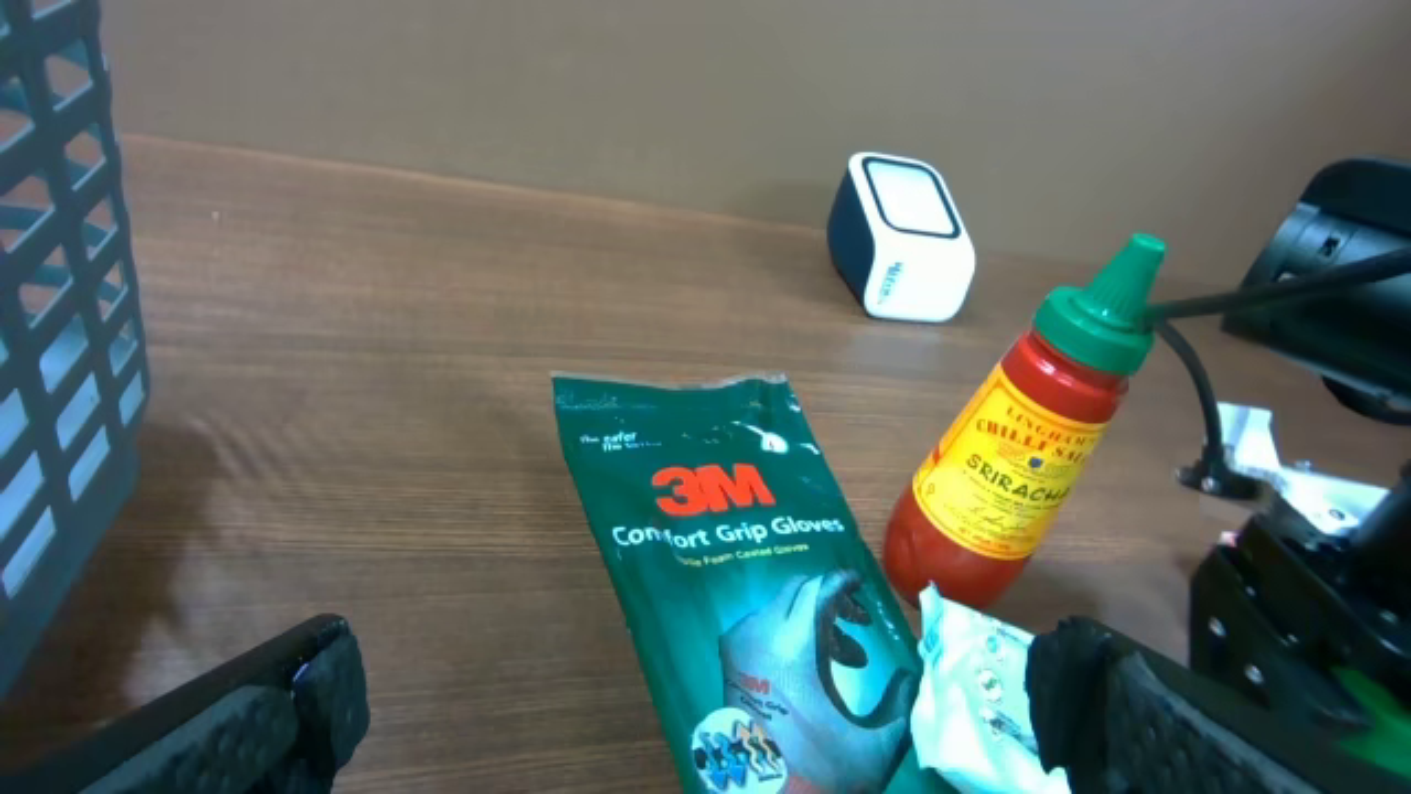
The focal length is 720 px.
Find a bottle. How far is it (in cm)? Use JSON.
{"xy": [993, 484], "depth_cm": 29.1}
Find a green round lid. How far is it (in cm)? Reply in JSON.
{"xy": [1090, 320], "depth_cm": 25.6}
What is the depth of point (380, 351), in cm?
39.4
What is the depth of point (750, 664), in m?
0.268
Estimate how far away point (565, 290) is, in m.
0.484
